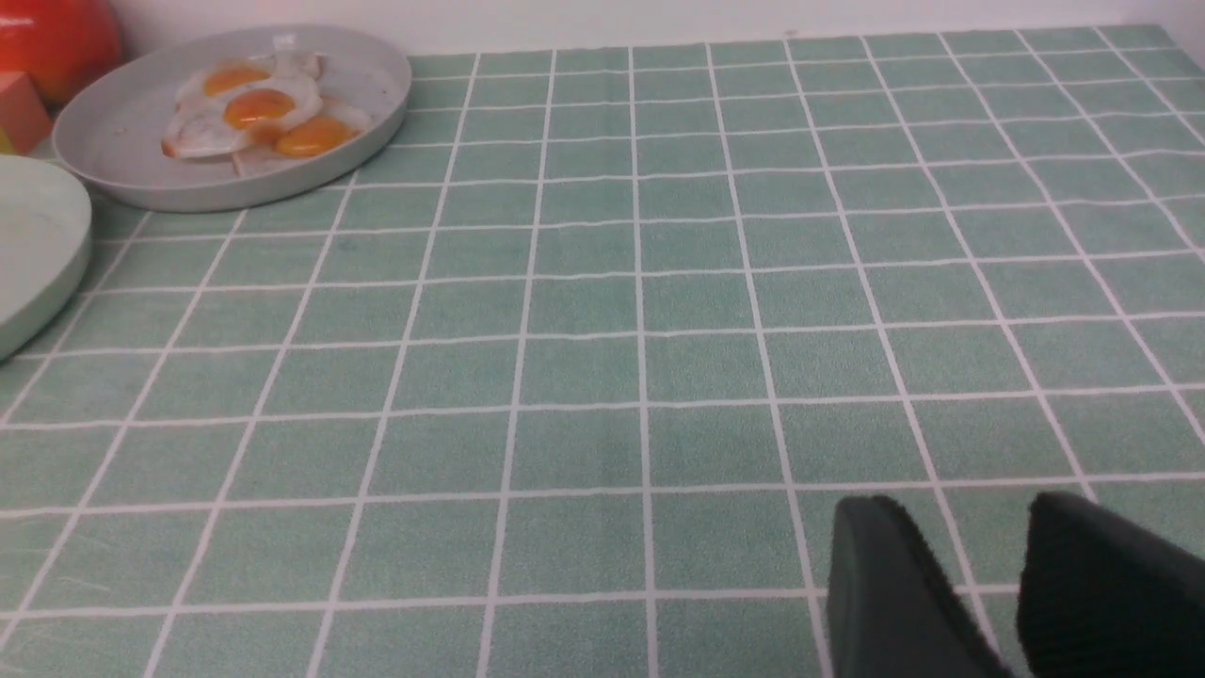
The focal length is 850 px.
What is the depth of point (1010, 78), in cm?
49.8
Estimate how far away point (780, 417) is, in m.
0.312
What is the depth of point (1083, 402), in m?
0.311
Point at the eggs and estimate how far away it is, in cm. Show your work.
Location: (255, 107)
Edge pixels: (163, 137), (319, 97)
Size in the image = sqrt((319 - 163)**2 + (137 - 97)**2) = 161 px
Actual size ~ 8.4 cm
Depth = focal length * actual size / size in the image = 850 * 8.4 / 161 = 44.3 cm
